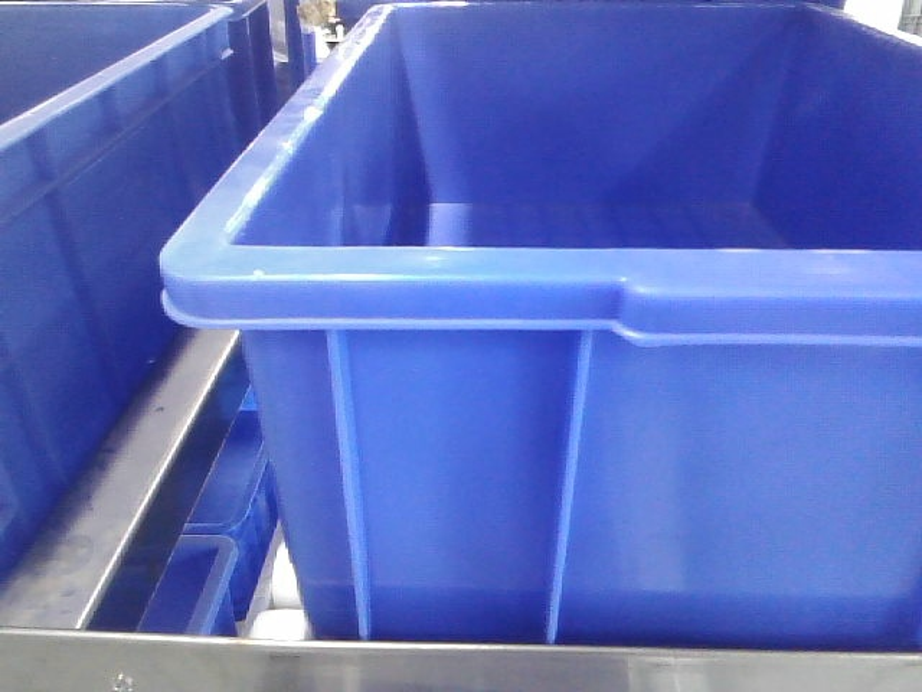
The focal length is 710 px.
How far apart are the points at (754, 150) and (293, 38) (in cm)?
58.3
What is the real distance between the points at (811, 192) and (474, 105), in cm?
27.6
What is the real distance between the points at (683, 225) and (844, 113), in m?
0.15
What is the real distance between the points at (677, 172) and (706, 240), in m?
0.08
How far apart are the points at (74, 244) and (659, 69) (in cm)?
46.5
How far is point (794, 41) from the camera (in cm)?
56.7
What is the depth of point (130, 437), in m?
0.34
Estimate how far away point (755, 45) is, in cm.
58.2
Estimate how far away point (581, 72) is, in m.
0.59
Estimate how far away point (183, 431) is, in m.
0.35
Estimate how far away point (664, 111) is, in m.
0.60
